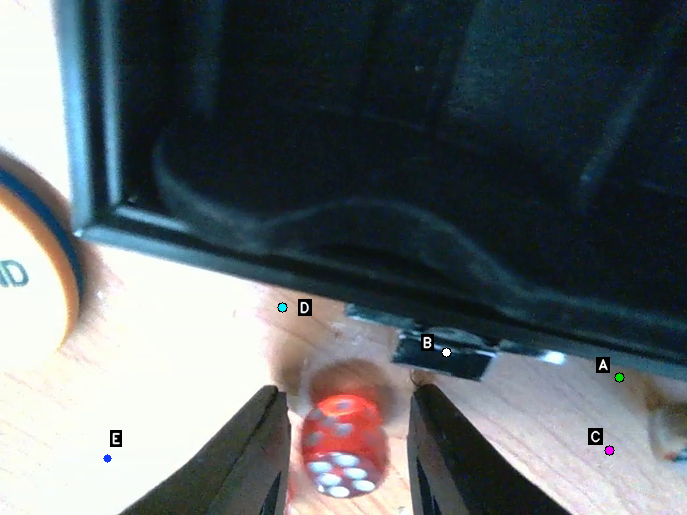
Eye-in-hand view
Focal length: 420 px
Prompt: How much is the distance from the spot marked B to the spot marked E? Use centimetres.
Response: About 11 cm.

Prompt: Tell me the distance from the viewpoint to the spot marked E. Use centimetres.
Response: About 12 cm.

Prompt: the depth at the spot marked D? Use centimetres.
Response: About 9 cm.

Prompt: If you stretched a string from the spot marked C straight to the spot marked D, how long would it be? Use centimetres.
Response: About 8 cm.

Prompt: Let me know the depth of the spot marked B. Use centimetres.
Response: About 5 cm.

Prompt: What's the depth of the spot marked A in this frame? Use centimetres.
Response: About 9 cm.

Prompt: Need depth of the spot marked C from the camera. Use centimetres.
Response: About 10 cm.

